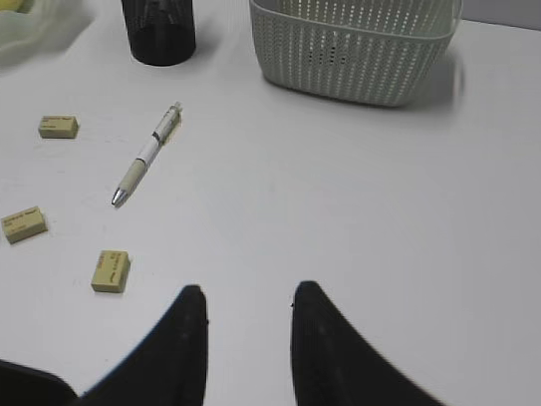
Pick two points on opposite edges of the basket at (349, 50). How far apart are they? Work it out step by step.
Physical span ≈ 17.7 cm
Opposite edges: (256, 53), (441, 53)
Apparent span = 441 - 256 = 185 px
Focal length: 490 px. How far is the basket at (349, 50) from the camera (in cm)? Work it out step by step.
Distance from the camera = focal length * physical span / apparent span = 490 * 17.7 / 185 = 46.9 cm
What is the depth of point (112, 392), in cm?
7.3
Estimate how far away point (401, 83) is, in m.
0.470
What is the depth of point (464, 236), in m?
0.404
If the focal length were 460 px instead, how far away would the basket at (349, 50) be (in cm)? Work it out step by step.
Distance from the camera = focal length * physical span / apparent span = 460 * 17.7 / 185 = 44.0 cm
